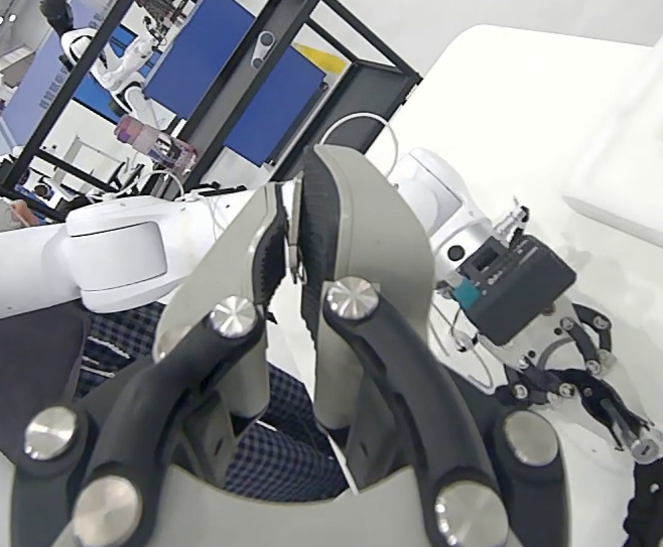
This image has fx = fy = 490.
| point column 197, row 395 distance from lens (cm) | 8 |
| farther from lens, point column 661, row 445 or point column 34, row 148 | point column 34, row 148 |
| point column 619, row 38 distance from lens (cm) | 130 |
